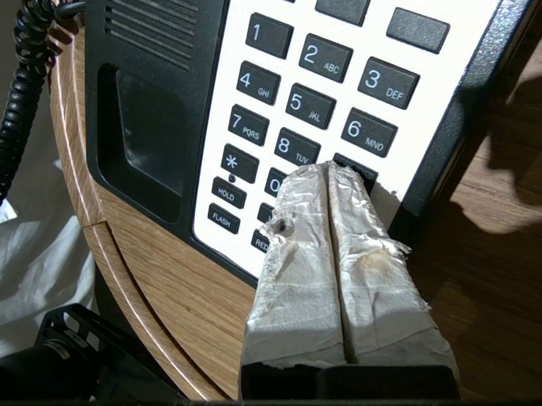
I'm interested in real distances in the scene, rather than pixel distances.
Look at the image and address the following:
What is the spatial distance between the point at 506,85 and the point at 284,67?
7.2cm

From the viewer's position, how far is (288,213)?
0.103 m

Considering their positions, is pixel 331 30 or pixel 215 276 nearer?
pixel 331 30

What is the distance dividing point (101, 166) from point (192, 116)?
0.063 metres

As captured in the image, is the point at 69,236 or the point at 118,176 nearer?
the point at 118,176

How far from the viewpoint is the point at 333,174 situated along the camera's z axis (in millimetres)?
118

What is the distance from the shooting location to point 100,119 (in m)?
0.178

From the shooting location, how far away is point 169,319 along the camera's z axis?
0.749 ft

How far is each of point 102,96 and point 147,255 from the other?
9.4 cm

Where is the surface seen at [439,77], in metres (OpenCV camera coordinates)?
(0.044, -0.033, 0.101)

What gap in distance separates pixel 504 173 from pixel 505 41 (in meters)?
0.053

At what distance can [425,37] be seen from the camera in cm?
10.0

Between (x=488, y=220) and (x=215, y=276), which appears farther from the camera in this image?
(x=215, y=276)

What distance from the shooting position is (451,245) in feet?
0.468

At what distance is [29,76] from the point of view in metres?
0.221

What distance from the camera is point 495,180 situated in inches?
5.17

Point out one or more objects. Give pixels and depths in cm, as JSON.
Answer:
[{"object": "keys", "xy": [294, 102], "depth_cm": 12.6}]

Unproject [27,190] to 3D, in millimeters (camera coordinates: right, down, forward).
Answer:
(-335, -17, 558)
